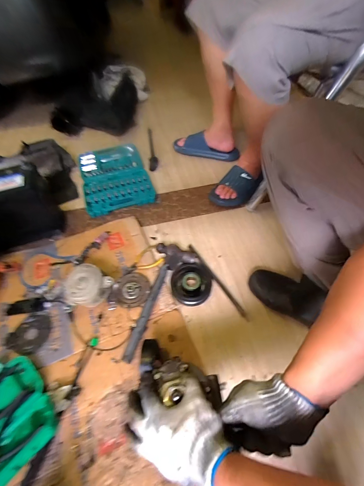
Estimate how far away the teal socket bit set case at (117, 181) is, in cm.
95.2
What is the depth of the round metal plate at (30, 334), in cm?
58.4
